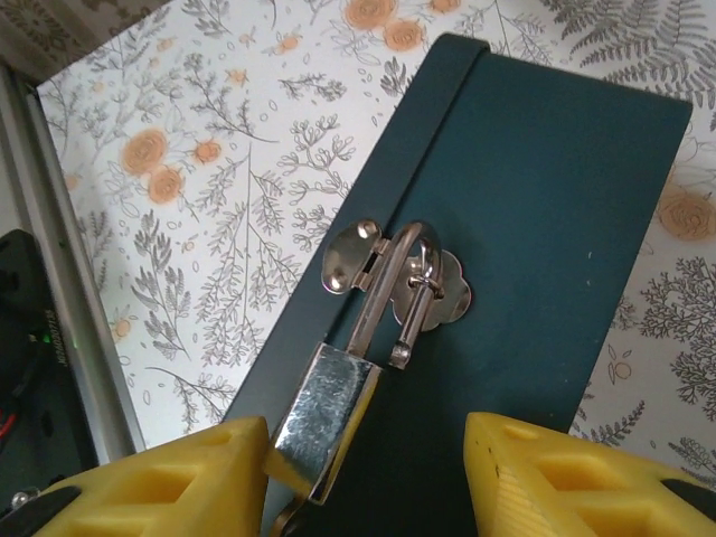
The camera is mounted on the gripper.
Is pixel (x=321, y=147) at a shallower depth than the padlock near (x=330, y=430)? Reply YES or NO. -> NO
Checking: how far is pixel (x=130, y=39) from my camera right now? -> 38.3 centimeters
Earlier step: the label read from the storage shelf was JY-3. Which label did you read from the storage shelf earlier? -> It was JY-3.
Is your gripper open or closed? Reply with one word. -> Open
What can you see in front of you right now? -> An open padlock hangs from the metal clasp of a dark green box on a white surface printed with plants and orange flowers, with two yellow gripper fingers at the bottom of the view.
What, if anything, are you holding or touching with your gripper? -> I'm not holding anything, though my left finger is close to the padlock and may be touching it.
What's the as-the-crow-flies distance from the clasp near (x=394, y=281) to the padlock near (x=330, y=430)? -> 3.5 centimeters
